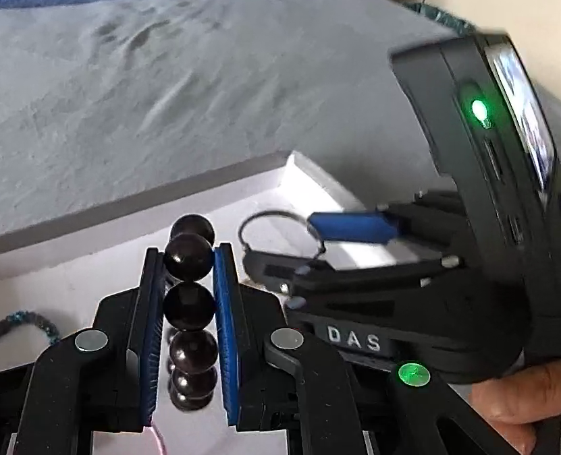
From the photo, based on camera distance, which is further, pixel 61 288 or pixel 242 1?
pixel 242 1

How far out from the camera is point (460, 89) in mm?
103

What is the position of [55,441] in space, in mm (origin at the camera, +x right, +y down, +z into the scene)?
(-31, 33, 49)

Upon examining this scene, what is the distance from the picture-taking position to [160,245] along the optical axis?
0.27m

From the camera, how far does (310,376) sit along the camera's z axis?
0.07 metres

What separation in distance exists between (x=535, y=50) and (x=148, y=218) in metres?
1.33

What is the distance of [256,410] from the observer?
70mm

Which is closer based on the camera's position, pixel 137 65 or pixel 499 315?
pixel 499 315

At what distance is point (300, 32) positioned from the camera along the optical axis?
62.3 cm

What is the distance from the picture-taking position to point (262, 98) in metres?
0.45

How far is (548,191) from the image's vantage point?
0.10m

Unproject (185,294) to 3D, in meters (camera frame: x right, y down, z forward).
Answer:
(-0.025, 0.019, 0.112)

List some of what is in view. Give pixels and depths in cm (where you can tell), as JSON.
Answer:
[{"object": "dark bead bracelet", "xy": [189, 307]}, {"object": "white tray", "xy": [69, 253], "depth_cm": 24.2}]

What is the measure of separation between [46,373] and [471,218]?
0.376ft

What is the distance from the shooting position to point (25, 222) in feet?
0.86

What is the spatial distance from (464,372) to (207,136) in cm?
31.9

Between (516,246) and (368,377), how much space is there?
0.06 m

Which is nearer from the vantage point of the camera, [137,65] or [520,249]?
[520,249]
